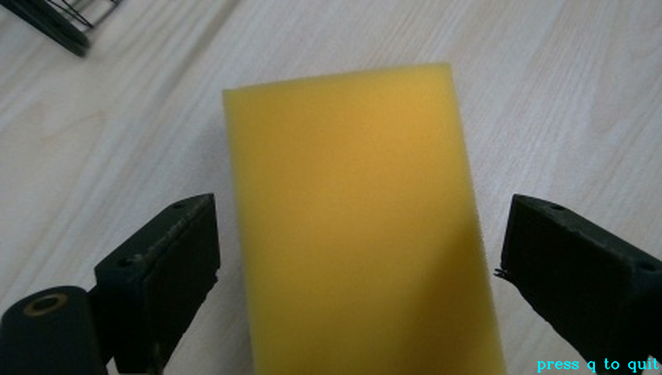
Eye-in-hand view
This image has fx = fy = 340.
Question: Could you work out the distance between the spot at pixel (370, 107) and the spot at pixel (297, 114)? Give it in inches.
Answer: They're about 0.9 in apart.

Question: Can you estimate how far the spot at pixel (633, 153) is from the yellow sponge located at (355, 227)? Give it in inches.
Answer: That's roughly 5.0 in.

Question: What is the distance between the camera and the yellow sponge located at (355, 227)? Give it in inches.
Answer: I'd say 3.8 in.

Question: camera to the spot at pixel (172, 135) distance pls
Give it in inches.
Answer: I'd estimate 5.1 in.

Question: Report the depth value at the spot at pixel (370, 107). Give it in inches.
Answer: The spot at pixel (370, 107) sits about 3.9 in away.

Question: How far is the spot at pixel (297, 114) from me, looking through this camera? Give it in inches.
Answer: 3.9 in from the camera.

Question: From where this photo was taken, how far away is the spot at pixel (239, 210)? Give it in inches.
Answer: It's 3.8 in away.

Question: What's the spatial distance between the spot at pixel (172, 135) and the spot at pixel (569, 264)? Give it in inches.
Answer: Roughly 5.1 in.

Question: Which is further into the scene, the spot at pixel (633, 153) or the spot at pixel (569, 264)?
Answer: That's the spot at pixel (633, 153).

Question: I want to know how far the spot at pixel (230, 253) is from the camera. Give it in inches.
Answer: The camera is 4.9 in from the spot at pixel (230, 253).

